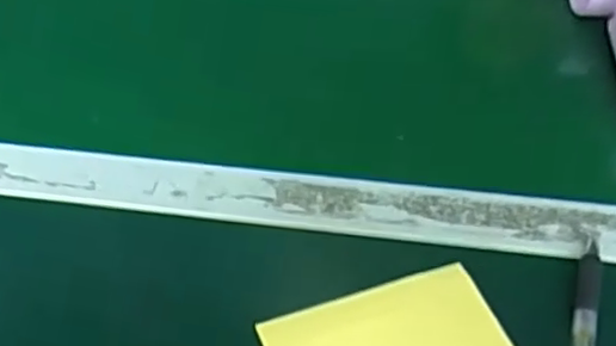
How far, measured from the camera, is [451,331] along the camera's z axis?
0.392 m

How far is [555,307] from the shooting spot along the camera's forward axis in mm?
406

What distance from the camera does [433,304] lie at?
0.400 metres

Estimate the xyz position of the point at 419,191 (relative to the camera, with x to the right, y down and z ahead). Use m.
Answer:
(0.067, 0.012, 0.459)

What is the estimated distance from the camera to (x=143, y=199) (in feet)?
1.439

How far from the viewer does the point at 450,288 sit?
41.0cm

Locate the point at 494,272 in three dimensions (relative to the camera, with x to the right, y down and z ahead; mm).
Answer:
(103, 56, 423)

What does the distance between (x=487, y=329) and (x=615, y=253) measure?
9.0cm

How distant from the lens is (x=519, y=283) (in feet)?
1.373

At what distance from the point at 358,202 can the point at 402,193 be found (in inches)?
1.12

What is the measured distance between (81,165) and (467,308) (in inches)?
9.76

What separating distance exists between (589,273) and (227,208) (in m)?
0.203

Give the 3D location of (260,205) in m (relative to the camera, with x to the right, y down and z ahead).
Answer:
(-0.028, 0.020, 0.441)

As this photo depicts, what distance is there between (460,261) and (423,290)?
34mm

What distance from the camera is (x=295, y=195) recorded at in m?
0.450

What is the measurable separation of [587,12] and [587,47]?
1.02 inches

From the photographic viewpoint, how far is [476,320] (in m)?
0.399

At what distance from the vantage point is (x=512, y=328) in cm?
40.1

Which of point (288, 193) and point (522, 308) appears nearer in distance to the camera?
point (522, 308)
